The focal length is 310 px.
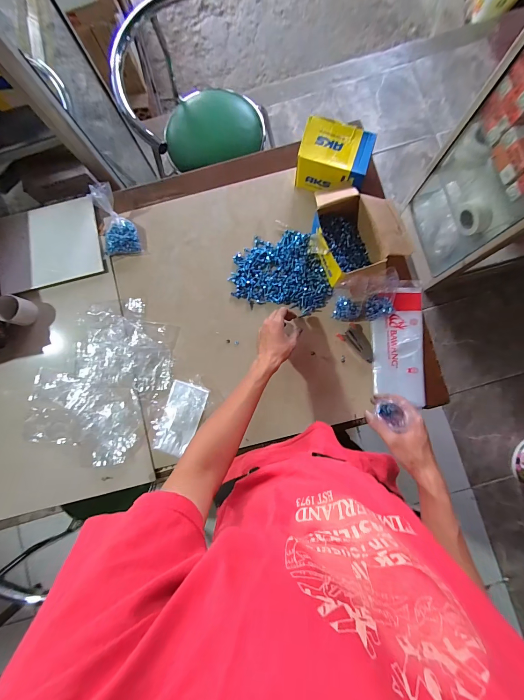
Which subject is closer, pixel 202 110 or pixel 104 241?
pixel 104 241

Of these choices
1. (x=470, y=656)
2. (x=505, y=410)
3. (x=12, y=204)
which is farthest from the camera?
(x=505, y=410)

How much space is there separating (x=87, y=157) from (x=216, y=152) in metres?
0.51

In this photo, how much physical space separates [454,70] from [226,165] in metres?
1.65

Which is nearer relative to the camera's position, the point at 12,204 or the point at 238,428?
the point at 238,428

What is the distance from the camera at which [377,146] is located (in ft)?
4.99

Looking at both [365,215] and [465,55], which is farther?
[465,55]

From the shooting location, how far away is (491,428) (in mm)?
1386

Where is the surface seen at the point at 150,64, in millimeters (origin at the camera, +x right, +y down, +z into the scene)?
(-650, -1664, 1799)

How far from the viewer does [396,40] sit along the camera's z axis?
5.846ft

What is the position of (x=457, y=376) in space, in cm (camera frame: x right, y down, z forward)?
(89.9, 12.4, 141.6)

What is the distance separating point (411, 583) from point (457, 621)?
0.119ft

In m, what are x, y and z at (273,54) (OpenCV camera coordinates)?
(0.070, -1.732, 1.805)

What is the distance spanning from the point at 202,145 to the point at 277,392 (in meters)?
0.92

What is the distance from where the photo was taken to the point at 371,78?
156.8 cm

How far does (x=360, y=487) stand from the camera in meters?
0.38

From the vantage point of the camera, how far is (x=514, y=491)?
1.37 m

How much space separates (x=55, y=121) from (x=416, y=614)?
0.91m

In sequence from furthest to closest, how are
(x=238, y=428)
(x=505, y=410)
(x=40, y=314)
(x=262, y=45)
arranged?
1. (x=262, y=45)
2. (x=505, y=410)
3. (x=40, y=314)
4. (x=238, y=428)

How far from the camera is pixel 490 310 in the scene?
1.36 m

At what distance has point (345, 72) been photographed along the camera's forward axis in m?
1.56

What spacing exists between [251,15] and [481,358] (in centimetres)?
236.7

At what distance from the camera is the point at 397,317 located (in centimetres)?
68.0
